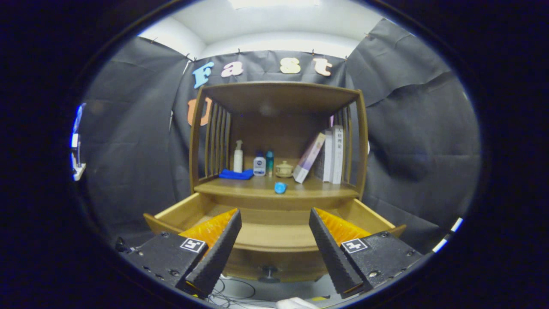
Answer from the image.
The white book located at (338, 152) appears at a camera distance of 0.50 metres.
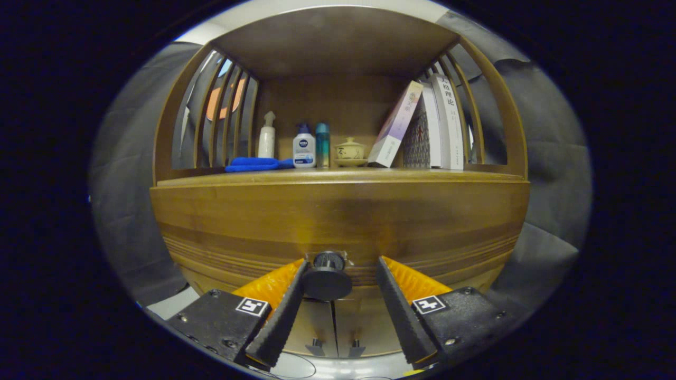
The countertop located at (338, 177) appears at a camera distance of 0.13 metres.
